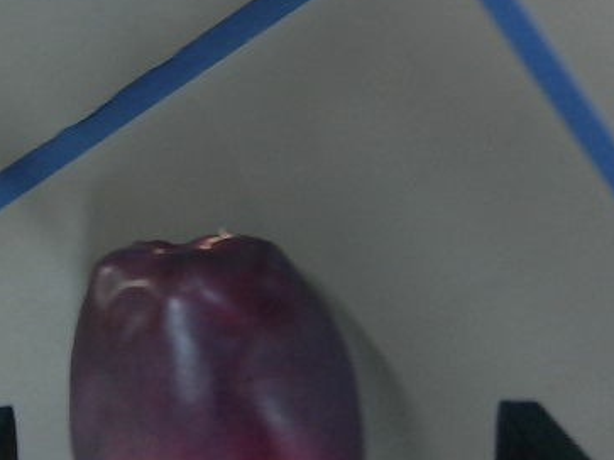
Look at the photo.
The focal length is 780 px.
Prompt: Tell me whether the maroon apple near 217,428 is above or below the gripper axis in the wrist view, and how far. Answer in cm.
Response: 2.0 down

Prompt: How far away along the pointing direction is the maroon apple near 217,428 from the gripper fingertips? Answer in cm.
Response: 3.7

